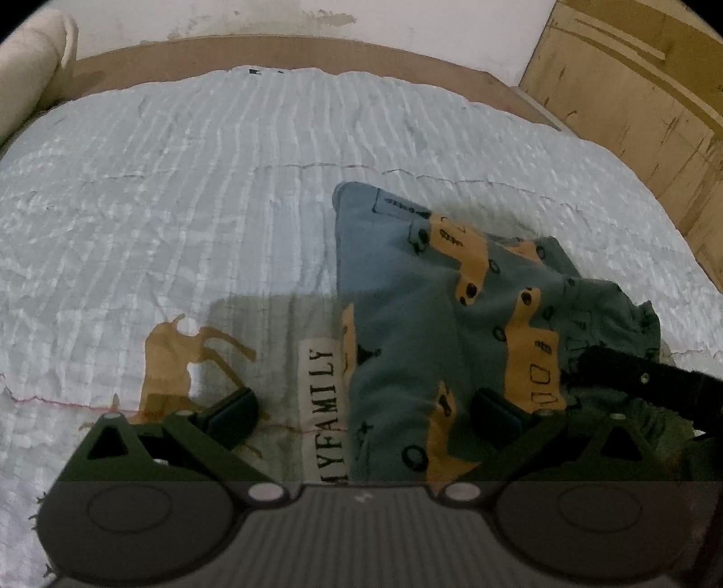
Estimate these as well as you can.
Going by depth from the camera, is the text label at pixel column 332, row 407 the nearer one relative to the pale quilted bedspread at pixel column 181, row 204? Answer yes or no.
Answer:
Yes.
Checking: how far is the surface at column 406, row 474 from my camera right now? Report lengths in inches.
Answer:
Roughly 4 inches.
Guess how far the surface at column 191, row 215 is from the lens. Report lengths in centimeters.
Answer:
It's 20 centimeters away.
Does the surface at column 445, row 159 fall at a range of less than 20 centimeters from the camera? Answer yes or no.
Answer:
No.
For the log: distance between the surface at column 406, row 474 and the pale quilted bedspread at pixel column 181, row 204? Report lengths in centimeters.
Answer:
That's roughly 22 centimeters.
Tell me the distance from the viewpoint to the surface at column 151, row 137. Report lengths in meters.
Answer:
0.26 meters from the camera.
